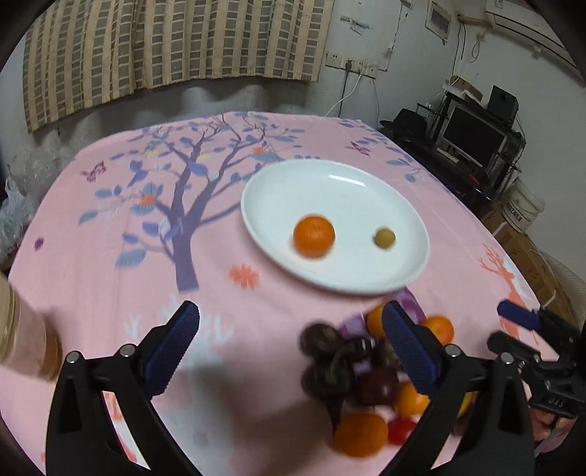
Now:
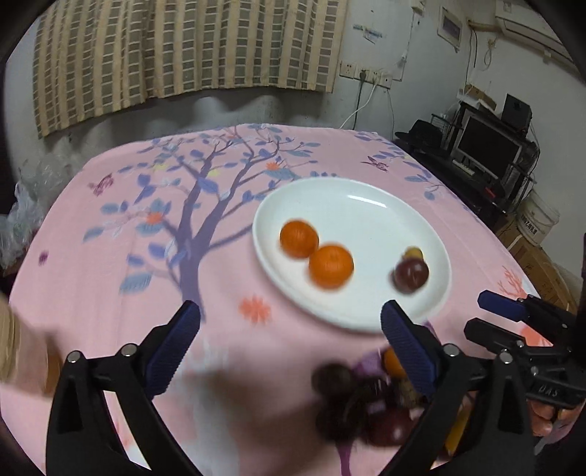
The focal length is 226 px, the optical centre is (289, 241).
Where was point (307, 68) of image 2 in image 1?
[293, 58]
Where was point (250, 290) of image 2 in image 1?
[239, 259]
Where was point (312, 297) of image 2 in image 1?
[297, 264]
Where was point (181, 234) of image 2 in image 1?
[173, 212]
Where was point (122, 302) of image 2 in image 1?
[119, 276]
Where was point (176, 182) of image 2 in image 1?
[167, 166]
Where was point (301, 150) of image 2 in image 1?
[286, 136]
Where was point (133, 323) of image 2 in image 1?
[130, 296]
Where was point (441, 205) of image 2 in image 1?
[421, 187]
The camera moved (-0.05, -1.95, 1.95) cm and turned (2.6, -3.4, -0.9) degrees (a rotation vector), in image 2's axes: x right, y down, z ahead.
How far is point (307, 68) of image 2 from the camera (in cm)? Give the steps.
Same point in image 1: (293, 58)
Lens distortion: too large to triangulate
Depth by eye ≈ 73.0 cm
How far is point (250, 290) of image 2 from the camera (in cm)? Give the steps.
Same point in image 1: (239, 259)
Lens distortion: small
Without the rotation = (239, 259) rotated by (-2.6, 3.4, 0.9) degrees = (252, 268)
Shift in y = 268 − 290 = -22 px
Pixels from centre = 268 − 241 = 27 px
Depth = (focal length × move down − pixels from centre × move ahead) / shift = (226 × (-1.95) − 27 × 1.95) / (-22) = (-440.7 − 52.65) / (-22) = -493.35 / (-22) = 22.4 cm
